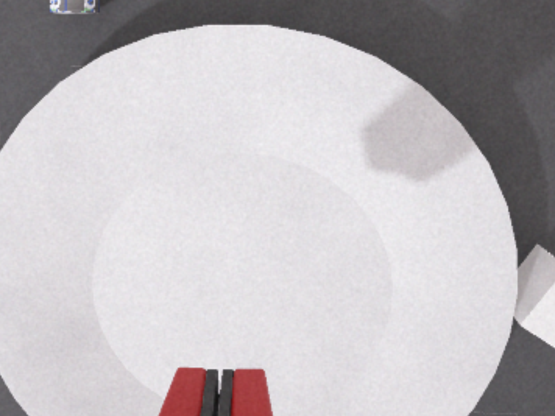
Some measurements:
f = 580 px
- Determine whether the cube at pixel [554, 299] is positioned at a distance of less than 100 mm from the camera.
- nope
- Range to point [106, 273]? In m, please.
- I'd estimate 0.181 m.
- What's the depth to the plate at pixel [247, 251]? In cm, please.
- About 17.9 cm from the camera.
